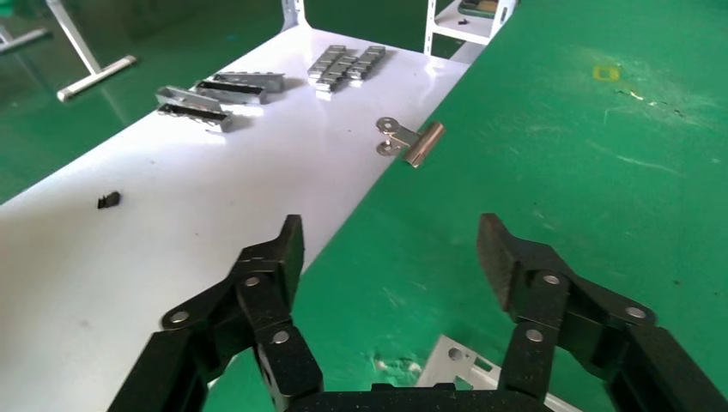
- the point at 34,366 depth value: 360 millimeters
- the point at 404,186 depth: 350 millimeters
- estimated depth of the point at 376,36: 2291 millimeters
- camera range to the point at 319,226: 467 millimeters
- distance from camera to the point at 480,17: 1650 millimeters
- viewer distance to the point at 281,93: 663 millimeters
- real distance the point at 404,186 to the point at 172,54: 2507 millimeters
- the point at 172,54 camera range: 2313 millimeters
